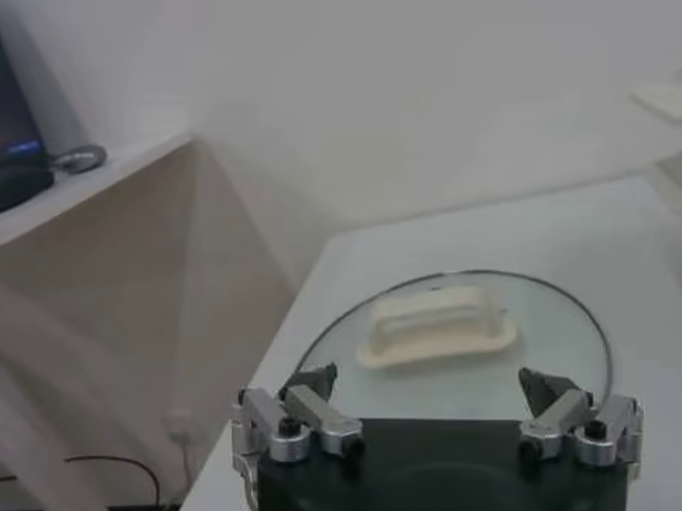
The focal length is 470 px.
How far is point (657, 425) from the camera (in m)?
0.309
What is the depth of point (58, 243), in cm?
83.9
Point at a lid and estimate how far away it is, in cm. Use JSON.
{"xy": [429, 346], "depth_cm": 38.1}
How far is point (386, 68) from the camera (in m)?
0.617
